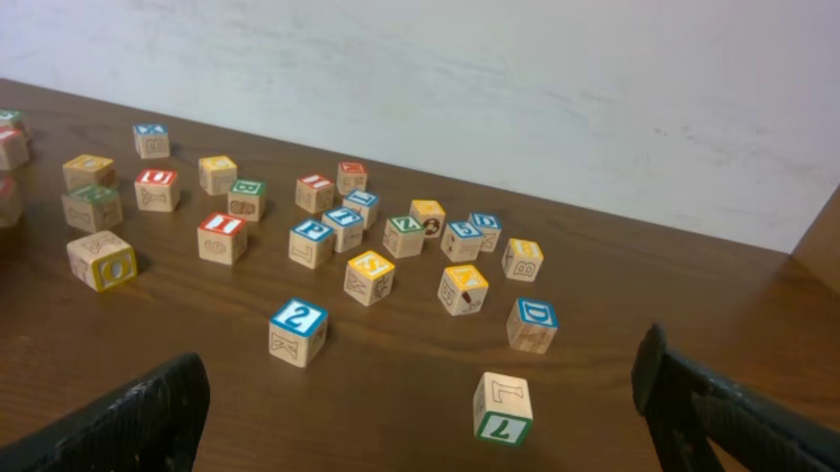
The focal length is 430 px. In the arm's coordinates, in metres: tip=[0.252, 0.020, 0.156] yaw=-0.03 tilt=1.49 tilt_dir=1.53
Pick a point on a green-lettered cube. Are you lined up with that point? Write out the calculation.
Green-lettered cube: at (503, 414)
Going straight down, the gripper lands: below the image
Error right in the image: about 0.079 m
Error up in the image: about 0.108 m
Image right, in the arm's axes = (cos(yaw), sin(yaw)) = (cos(-0.03), sin(-0.03)) = (1.000, -0.030)
Image up, in the arm's axes = (-sin(yaw), cos(yaw)) = (0.030, 1.000)
Move = error right * image right + error up * image up = 0.079 * (1.000, -0.030) + 0.108 * (0.030, 1.000) = (0.082, 0.106) m
Goal = tip + move = (0.252, 0.020) + (0.082, 0.106) = (0.334, 0.126) m
Length of the move = sqrt(0.082^2 + 0.106^2) = 0.134 m
Lined up (within 0.02 m)? 0.134 >= 0.02, so no
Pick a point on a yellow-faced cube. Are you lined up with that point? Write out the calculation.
Yellow-faced cube: at (369, 277)
Going straight down, the gripper lands: below the image
Error right in the image: about -0.018 m
Error up in the image: about 0.217 m
Image right, in the arm's axes = (cos(yaw), sin(yaw)) = (cos(-0.03), sin(-0.03)) = (1.000, -0.030)
Image up, in the arm's axes = (-sin(yaw), cos(yaw)) = (0.030, 1.000)
Move = error right * image right + error up * image up = -0.018 * (1.000, -0.030) + 0.217 * (0.030, 1.000) = (-0.011, 0.218) m
Goal = tip + move = (0.252, 0.020) + (-0.011, 0.218) = (0.241, 0.238) m
Length of the move = sqrt((-0.011)^2 + 0.218^2) = 0.218 m
Lined up (within 0.02 m)? 0.218 >= 0.02, so no
